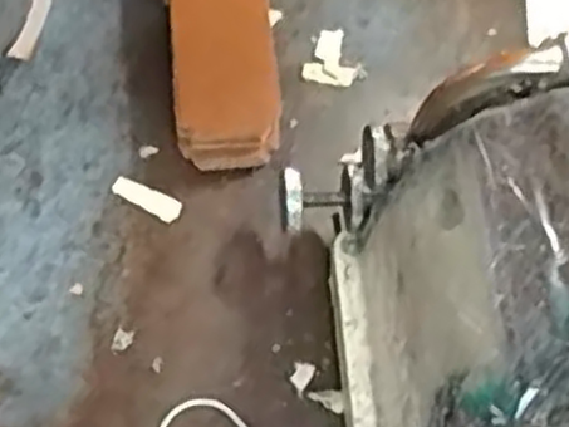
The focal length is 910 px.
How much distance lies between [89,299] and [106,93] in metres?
0.088

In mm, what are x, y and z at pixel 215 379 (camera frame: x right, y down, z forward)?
(-26, 60, 337)

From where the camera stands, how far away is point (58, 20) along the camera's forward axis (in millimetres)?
384

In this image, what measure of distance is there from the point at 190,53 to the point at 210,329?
4.16 inches

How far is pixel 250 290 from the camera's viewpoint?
1.158 ft

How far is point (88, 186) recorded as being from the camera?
1.175 ft

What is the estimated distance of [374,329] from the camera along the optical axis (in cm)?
32.4

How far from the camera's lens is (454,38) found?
397mm

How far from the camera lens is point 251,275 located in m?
0.355

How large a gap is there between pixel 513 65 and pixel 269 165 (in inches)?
5.27

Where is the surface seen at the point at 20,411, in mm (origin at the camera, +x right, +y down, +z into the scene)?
(-94, 70, 325)

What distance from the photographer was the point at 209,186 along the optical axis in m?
0.362

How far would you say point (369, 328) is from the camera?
1.065ft

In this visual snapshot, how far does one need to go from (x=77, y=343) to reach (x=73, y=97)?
0.102 metres

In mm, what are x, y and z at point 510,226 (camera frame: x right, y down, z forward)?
(56, 3, 234)

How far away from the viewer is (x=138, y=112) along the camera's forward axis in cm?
37.1

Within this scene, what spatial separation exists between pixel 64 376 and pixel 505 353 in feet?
0.564
